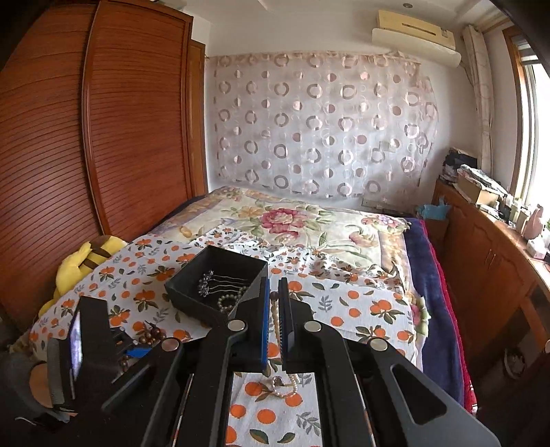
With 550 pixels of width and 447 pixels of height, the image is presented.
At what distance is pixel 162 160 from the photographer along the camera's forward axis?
109.4 cm

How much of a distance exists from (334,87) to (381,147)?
0.714 metres

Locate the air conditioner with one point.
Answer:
(416,38)

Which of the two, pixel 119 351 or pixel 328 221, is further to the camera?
pixel 328 221

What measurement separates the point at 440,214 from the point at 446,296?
1.035 metres

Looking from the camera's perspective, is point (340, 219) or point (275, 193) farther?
point (275, 193)

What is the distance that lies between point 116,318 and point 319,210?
3.984ft

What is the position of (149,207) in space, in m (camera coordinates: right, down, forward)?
(-0.724, -0.142, 1.068)

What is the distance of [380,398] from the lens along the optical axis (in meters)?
0.045

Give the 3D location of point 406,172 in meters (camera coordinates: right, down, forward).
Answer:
(1.263, -0.568, 1.675)

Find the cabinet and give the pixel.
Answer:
[471, 240]

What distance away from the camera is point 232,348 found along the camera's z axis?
0.071 metres

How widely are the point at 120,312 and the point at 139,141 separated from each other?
96.8cm

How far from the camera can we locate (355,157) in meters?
1.825

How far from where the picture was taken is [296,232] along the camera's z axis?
110.0 centimetres

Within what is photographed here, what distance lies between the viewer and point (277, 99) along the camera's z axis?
177.9cm

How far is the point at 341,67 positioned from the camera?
143.8cm

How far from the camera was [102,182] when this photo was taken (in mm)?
727

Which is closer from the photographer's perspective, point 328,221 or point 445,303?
point 445,303
